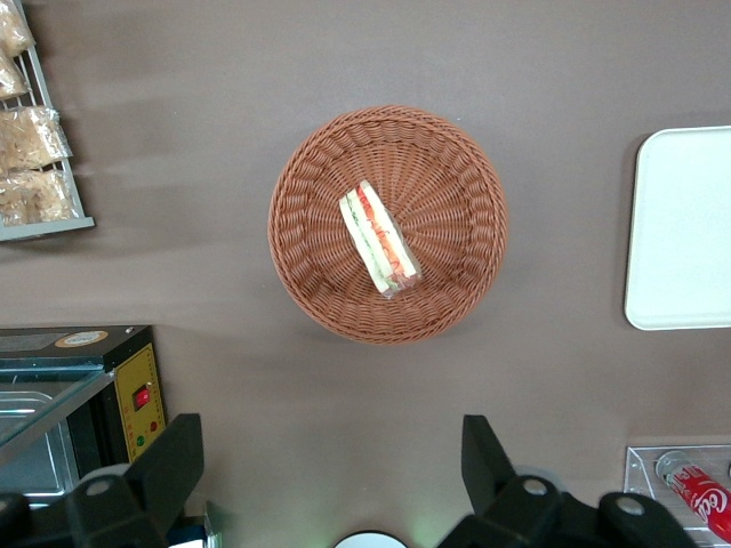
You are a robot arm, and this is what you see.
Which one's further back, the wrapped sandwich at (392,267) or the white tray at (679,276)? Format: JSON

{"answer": "white tray"}

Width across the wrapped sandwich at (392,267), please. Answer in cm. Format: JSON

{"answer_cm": 5.4}

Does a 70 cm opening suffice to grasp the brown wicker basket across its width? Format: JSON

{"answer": true}

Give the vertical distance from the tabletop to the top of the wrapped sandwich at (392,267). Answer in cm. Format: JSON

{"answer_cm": 12.9}

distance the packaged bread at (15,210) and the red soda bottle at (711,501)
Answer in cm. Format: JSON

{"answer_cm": 101.0}

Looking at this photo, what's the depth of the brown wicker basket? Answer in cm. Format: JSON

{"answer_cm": 57.2}

